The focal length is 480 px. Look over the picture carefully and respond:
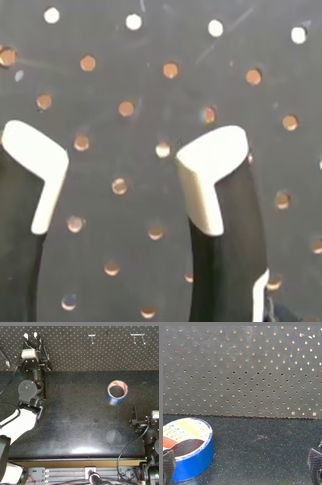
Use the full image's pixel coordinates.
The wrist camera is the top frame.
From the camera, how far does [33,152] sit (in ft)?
0.264

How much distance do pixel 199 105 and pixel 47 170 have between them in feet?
0.258

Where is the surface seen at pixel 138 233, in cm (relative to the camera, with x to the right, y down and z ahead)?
(-0.8, 2.3, 15.0)

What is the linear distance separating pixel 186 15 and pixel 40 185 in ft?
0.289

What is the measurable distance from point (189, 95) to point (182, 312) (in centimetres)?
6.9

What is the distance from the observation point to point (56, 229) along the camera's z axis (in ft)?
0.486

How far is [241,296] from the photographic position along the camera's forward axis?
0.292 feet

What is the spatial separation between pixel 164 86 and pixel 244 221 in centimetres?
7.0

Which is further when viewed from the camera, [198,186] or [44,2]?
[44,2]

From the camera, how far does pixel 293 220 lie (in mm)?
154

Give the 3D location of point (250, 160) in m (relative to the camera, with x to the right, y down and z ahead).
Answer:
(0.027, 0.000, 0.151)

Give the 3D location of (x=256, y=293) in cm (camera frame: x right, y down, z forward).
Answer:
(1.7, 2.4, 9.0)

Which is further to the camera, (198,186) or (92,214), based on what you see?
(92,214)

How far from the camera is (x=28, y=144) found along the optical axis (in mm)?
81

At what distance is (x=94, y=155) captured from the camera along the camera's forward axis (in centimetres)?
14.7

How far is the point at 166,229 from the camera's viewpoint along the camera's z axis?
0.151m

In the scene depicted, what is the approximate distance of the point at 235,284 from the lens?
8.8 centimetres

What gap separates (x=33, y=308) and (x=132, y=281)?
0.068 metres

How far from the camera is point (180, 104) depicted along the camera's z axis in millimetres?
149

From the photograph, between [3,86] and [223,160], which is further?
[3,86]

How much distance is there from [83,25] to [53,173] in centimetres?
7.8
